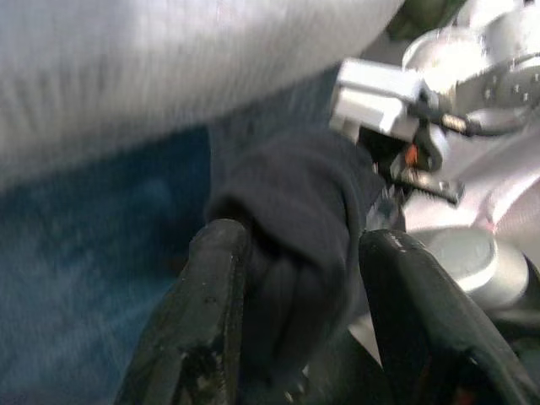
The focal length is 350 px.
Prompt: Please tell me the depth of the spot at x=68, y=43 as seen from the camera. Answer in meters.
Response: 0.131 m

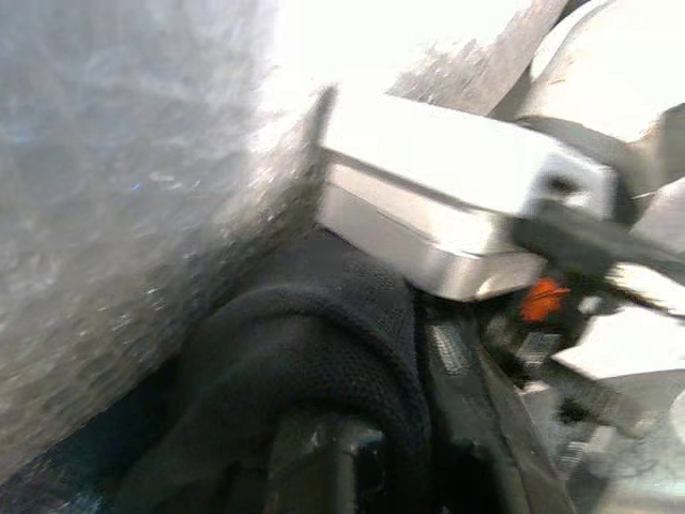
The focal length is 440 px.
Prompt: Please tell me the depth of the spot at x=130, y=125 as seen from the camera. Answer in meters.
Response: 0.066 m

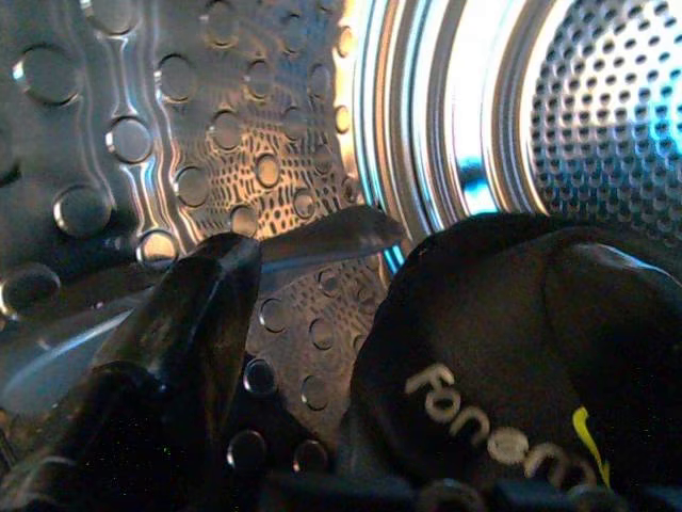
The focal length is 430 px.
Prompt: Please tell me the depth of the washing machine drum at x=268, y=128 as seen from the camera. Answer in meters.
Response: 0.321 m

